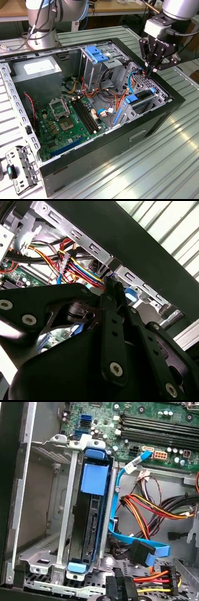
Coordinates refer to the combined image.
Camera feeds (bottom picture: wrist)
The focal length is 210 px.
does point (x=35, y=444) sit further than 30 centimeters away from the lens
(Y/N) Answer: N
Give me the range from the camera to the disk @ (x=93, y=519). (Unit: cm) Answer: 19.5 centimeters
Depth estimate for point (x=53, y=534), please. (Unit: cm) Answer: 32.6 centimeters
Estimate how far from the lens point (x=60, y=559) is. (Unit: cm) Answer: 19.6 centimeters
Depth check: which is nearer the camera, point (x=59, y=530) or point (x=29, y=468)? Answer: point (x=29, y=468)
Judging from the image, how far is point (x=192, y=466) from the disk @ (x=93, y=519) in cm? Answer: 20.8 centimeters
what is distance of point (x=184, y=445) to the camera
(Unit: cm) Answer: 31.1 centimeters
